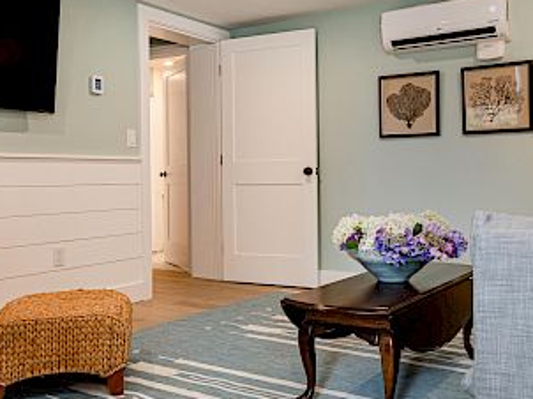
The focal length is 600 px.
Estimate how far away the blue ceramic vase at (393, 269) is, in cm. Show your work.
Endpoints: (349, 254), (428, 262)
True span ≈ 31.5 cm
Apparent span = √((428 − 349)² + (262 − 254)²) = 79 px
Depth = focal length × true span ÷ apparent span = 600 × 31.5 ÷ 79 = 239.2 cm
